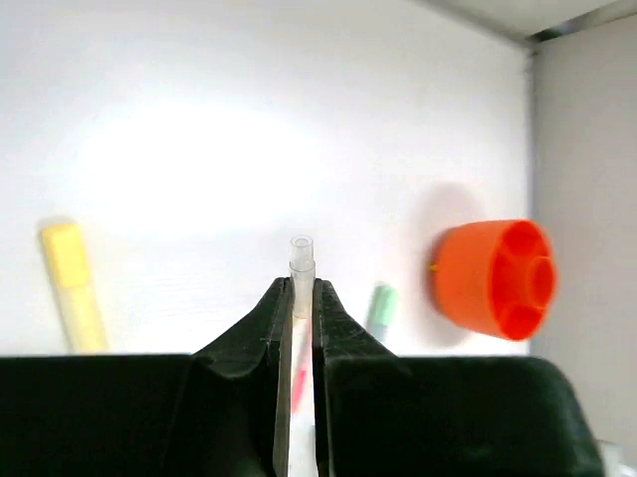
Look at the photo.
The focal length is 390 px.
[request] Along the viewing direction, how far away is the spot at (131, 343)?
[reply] around 12in
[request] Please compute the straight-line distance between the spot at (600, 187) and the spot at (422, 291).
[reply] around 15in
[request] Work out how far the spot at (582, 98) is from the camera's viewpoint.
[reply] around 26in
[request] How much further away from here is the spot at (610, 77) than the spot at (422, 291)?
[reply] around 5in
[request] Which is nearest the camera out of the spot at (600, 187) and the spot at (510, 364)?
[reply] the spot at (510, 364)
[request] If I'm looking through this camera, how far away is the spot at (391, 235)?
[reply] around 19in
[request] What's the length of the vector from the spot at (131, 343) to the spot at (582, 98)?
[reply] around 30in
